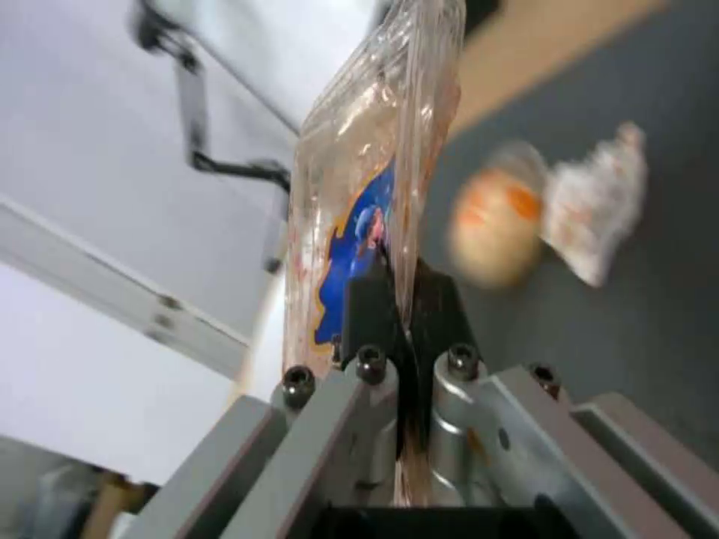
Work out how far the tray at (x=367, y=186) is from the camera's viewpoint.

approximately 149 millimetres

What is the depth value of the point at (x=179, y=174)?

approximately 1130 millimetres

What's the 3D distance the tray at (x=367, y=186) to the point at (x=530, y=259)?

approximately 210 millimetres

What's the depth to the point at (x=580, y=81)?

approximately 349 millimetres

the point at (x=437, y=43) vs the point at (x=50, y=387), which is further away

the point at (x=50, y=387)

Estimate the distance from the camera to the point at (x=530, y=259).

approximately 305 millimetres

Please report the distance between the lens and the point at (x=533, y=21).

approximately 441 millimetres

